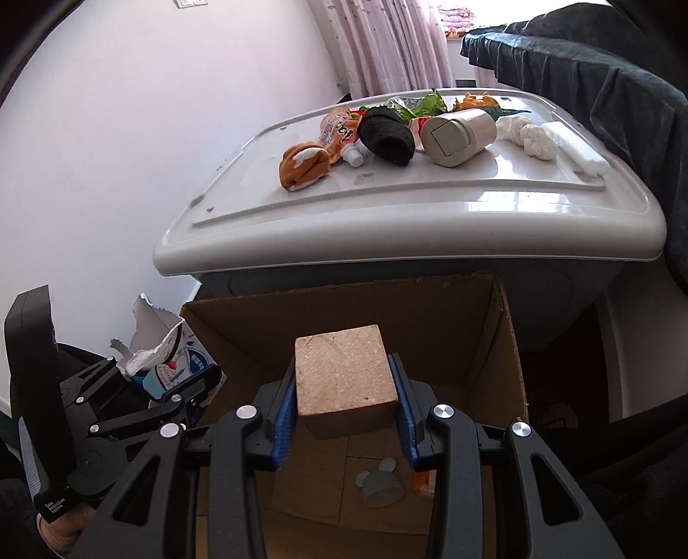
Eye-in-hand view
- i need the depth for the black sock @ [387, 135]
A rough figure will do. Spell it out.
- Twenty-one centimetres
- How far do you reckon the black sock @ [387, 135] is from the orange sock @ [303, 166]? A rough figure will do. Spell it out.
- Nine centimetres
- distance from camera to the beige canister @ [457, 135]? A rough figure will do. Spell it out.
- Eighteen centimetres
